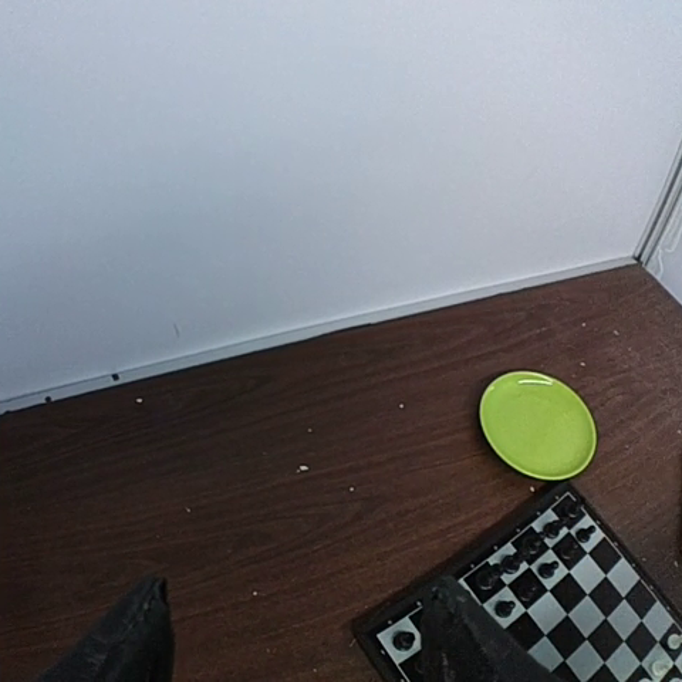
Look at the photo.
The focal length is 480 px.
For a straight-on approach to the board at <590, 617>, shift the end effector 28.0 cm right and 28.2 cm down.
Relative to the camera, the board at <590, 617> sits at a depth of 34.7 cm.
